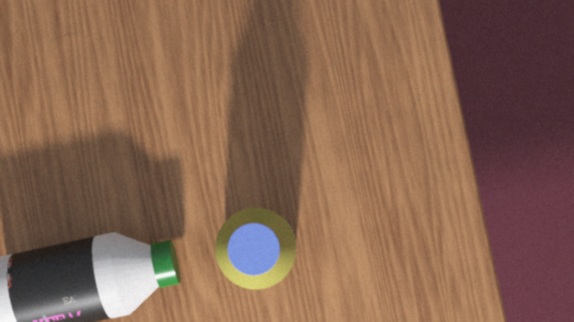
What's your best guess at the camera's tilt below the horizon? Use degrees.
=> about 86 deg
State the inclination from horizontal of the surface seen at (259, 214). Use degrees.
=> about 60 deg
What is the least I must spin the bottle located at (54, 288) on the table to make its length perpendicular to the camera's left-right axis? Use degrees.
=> about 81 deg
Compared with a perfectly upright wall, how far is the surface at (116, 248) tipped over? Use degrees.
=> about 40 deg
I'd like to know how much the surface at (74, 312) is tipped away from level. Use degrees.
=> about 41 deg
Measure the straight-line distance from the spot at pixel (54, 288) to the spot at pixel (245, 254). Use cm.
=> about 13.4 cm
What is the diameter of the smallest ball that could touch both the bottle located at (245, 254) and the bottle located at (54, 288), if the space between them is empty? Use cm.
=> about 3.1 cm
